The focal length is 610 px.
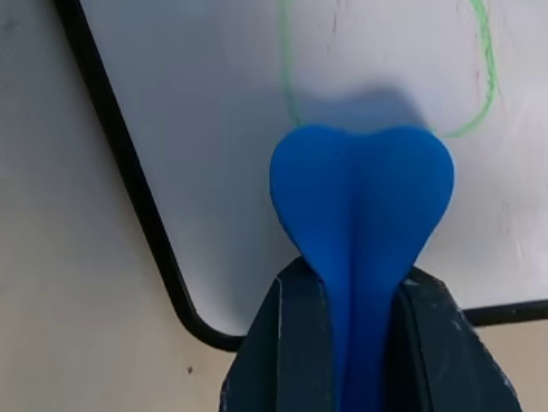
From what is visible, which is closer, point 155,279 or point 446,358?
point 446,358

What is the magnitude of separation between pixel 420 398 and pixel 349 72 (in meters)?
0.059

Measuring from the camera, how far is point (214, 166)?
0.403 feet

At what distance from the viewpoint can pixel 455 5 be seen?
10.3 centimetres

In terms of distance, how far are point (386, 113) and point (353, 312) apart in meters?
0.037

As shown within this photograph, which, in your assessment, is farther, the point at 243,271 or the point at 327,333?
the point at 243,271

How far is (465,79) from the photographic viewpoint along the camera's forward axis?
108 millimetres

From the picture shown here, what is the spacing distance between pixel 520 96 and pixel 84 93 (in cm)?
8.3

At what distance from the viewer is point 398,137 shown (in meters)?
0.108

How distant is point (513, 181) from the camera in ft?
0.377

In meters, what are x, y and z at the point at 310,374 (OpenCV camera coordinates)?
(0.005, 0.023, 0.083)

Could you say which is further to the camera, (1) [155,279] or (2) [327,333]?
(1) [155,279]

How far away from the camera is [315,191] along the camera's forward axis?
0.106m

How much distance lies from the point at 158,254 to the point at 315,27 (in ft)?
0.193

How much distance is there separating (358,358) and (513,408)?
3.1 cm

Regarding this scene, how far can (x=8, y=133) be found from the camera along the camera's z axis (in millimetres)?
117

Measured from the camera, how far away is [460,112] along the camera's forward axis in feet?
0.363

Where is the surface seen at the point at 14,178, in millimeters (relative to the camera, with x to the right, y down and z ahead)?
(-50, -5, 119)

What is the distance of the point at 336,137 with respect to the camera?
0.109 metres

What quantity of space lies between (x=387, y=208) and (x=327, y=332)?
0.026 metres

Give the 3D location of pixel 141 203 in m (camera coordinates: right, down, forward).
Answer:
(-0.027, 0.000, 0.129)
